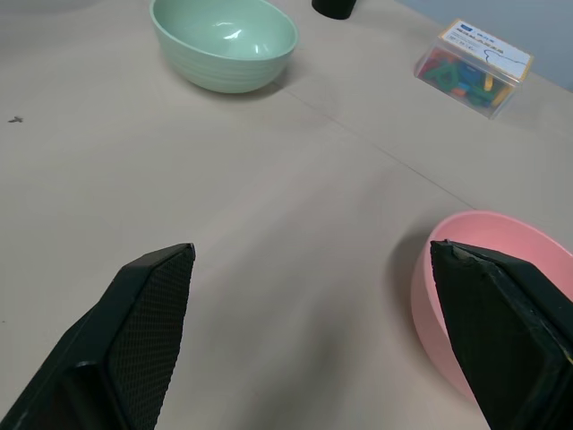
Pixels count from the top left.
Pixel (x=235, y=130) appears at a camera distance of 0.322 metres.
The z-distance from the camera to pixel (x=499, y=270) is 0.073 metres.
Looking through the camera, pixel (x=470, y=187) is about 0.364 metres away.
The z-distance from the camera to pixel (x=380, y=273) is 0.267 metres.
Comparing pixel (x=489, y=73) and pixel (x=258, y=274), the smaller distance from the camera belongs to pixel (x=258, y=274).
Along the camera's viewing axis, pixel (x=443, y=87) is 0.470 metres out.
